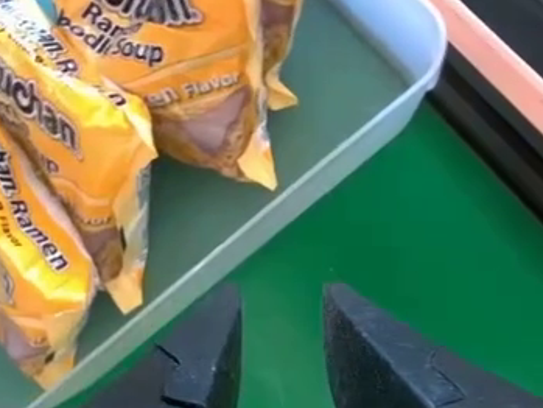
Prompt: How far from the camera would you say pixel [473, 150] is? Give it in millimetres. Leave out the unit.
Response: 242

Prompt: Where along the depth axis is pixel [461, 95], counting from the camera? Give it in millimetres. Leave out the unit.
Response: 243

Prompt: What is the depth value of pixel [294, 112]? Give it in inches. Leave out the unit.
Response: 10

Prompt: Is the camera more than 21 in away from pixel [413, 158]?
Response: no

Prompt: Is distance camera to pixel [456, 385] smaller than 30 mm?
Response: no

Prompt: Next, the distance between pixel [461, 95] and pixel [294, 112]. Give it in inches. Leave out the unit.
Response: 3

